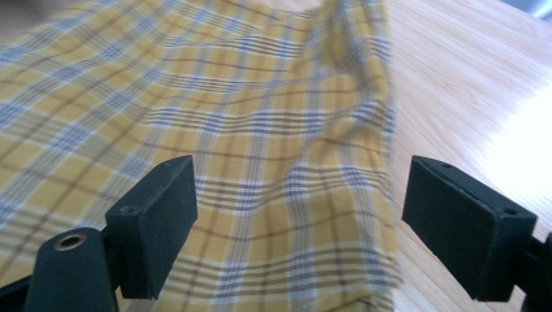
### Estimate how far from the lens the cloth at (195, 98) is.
21.8 cm

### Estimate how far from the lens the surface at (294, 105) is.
21.3 cm

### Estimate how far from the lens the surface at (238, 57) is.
24.8 cm

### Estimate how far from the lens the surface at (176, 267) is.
14.9 cm

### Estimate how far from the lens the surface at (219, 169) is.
18.3 cm

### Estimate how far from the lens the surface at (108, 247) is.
6.5 cm

